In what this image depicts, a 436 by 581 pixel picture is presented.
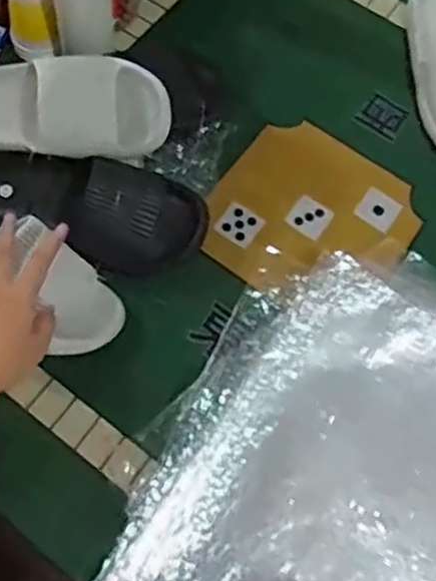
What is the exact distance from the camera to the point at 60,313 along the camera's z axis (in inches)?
25.83

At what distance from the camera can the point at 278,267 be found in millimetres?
735

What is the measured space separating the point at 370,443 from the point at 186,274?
0.241 m

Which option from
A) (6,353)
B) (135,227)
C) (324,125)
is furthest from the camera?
(324,125)

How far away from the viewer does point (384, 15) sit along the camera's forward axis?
86.8cm

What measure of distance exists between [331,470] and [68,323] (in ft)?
0.909

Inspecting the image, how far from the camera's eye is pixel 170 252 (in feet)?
2.329

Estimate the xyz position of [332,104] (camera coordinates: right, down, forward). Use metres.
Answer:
(0.137, -0.222, 0.812)

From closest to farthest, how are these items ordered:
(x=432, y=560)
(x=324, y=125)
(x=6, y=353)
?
(x=6, y=353)
(x=432, y=560)
(x=324, y=125)

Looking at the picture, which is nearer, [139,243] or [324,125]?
[139,243]

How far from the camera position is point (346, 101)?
2.671 ft

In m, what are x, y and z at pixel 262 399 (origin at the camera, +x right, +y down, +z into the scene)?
(0.041, 0.102, 0.670)

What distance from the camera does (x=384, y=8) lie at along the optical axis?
870 millimetres

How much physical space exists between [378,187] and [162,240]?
25.9cm

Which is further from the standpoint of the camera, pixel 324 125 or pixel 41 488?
pixel 324 125

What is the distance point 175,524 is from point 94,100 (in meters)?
0.403

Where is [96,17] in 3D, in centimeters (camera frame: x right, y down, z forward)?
(-13.3, -29.8, 72.4)

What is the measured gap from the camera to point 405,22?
850 mm

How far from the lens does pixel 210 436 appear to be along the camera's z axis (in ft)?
2.146

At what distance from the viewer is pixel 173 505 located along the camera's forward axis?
63.4cm

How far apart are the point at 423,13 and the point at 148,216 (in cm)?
44.1

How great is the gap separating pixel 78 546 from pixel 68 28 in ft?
1.748
